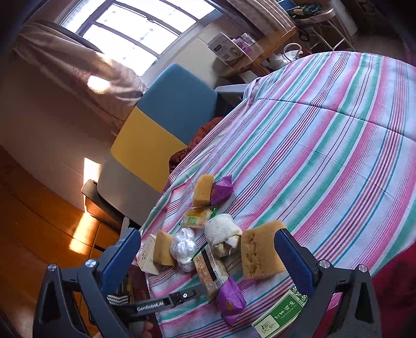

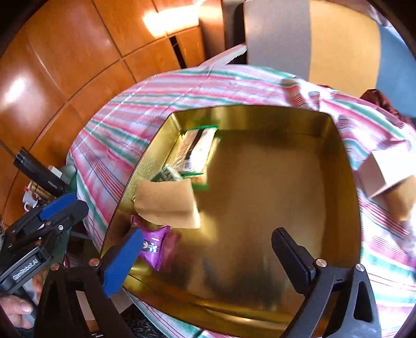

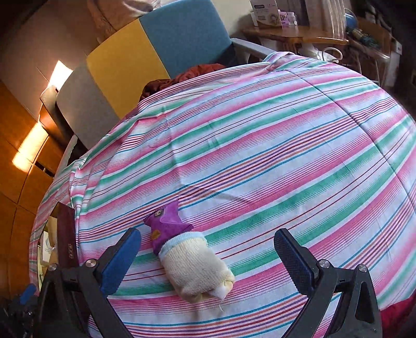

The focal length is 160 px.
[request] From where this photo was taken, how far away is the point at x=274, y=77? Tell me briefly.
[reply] The depth is 28.9 cm.
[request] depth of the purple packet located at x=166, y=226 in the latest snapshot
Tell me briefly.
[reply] The camera is 16.6 cm from the purple packet located at x=166, y=226 in the latest snapshot.
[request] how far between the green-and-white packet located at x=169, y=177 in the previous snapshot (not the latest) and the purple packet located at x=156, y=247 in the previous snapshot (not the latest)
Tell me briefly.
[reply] It's about 8.6 cm.
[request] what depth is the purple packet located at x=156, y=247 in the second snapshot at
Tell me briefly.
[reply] Approximately 17.2 cm.
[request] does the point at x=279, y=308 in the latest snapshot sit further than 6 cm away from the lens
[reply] yep
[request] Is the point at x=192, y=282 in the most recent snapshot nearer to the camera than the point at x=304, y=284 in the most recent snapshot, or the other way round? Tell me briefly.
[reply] Pretty sure it's the point at x=304, y=284 in the most recent snapshot.
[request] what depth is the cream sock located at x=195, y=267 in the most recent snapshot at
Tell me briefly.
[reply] About 12.6 cm.
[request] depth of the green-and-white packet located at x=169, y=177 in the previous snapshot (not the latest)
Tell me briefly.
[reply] It's roughly 19.1 cm from the lens.
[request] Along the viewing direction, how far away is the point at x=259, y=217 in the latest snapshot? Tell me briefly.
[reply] I'd say 17.0 cm.
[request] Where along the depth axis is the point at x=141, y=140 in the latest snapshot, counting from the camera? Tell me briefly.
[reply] It's about 32.3 cm away.
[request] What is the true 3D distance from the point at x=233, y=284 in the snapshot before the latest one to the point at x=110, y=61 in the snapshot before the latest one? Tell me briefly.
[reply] Roughly 101.6 cm.
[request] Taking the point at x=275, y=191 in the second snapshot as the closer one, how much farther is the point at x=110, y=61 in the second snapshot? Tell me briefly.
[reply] That's about 35.8 cm.
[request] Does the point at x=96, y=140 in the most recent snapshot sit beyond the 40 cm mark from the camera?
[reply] yep
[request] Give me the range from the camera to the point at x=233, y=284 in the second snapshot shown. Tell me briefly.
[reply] The camera is 15.0 cm from the point at x=233, y=284 in the second snapshot shown.
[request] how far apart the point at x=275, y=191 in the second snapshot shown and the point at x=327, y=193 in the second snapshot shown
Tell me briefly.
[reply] Somewhere around 7.5 cm.
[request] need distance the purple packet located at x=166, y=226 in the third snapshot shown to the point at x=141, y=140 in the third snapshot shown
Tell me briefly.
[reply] I'd say 23.3 cm.
